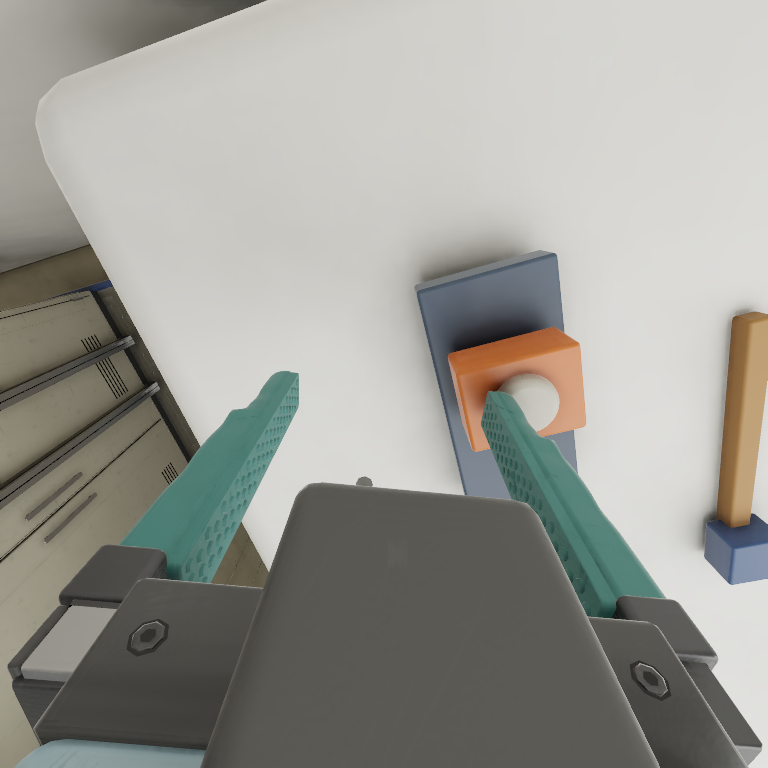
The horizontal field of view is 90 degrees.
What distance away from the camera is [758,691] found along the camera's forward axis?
0.374 meters

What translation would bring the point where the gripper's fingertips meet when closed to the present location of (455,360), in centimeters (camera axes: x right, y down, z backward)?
(3.1, -1.8, -1.6)

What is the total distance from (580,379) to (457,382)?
5.5 centimetres

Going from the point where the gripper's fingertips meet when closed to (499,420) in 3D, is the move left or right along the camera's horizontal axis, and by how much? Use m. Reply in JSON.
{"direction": "right", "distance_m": 0.040}

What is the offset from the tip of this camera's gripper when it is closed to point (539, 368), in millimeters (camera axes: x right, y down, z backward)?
(65, -13, -1)

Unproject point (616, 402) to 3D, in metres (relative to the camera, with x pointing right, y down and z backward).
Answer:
(0.152, 0.012, -0.252)

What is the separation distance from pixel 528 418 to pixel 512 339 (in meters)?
0.041

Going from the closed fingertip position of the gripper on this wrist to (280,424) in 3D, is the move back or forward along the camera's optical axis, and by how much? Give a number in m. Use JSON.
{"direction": "back", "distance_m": 0.028}

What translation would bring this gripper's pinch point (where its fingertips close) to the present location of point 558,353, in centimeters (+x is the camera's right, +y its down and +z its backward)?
(7.2, -2.0, 0.1)

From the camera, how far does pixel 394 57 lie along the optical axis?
0.181 m

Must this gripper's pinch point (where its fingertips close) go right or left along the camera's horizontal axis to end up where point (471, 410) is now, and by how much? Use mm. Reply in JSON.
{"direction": "right", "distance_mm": 37}

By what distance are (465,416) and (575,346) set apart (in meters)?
0.056

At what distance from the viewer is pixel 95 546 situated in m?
0.815

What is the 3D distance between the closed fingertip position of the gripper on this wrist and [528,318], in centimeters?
8.6

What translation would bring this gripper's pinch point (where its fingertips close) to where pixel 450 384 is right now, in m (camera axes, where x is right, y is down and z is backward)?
(0.033, -0.006, -0.043)

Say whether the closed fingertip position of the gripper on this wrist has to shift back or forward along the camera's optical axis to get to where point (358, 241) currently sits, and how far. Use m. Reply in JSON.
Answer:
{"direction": "forward", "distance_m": 0.045}

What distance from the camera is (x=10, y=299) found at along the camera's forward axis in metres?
1.175

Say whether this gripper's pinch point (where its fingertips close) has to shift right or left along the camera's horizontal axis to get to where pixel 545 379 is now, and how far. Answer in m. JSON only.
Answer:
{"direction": "right", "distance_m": 0.067}

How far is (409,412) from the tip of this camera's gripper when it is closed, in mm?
89

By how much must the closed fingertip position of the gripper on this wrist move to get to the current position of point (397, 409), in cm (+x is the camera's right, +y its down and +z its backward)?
(0.5, 1.0, -8.6)
